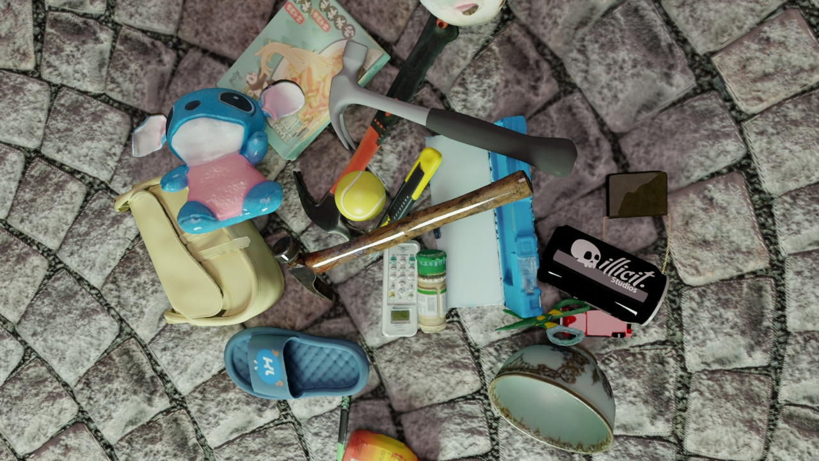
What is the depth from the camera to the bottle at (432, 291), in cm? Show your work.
Edges: (431, 249), (432, 333)
Actual size parallel to the image plane ≈ 11.3 cm
Size in the image = √((432 - 431)² + (333 - 249)²) = 84 px
Focal length ≈ 590 px
Distance from the camera = focal length × actual size / size in the image = 590 × 11.3 / 84 = 79.4 cm
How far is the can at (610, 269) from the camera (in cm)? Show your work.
Edges: (545, 248), (661, 304)
Actual size parallel to the image plane ≈ 16.3 cm
Size in the image = √((661 - 545)² + (304 - 248)²) = 129 px
Distance from the camera = focal length × actual size / size in the image = 590 × 16.3 / 129 = 74.6 cm
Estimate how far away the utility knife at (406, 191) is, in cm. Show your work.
Edges: (433, 147), (385, 225)
Actual size parallel to the image plane ≈ 12.3 cm
Size in the image = √((433 - 385)² + (225 - 147)²) = 92 px
Distance from the camera = focal length × actual size / size in the image = 590 × 12.3 / 92 = 78.9 cm
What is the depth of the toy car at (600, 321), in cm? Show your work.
Edges: (560, 322), (631, 325)
Actual size parallel to the image plane ≈ 9.4 cm
Size in the image = √((631 - 560)² + (325 - 322)²) = 71 px
Distance from the camera = focal length × actual size / size in the image = 590 × 9.4 / 71 = 78.1 cm
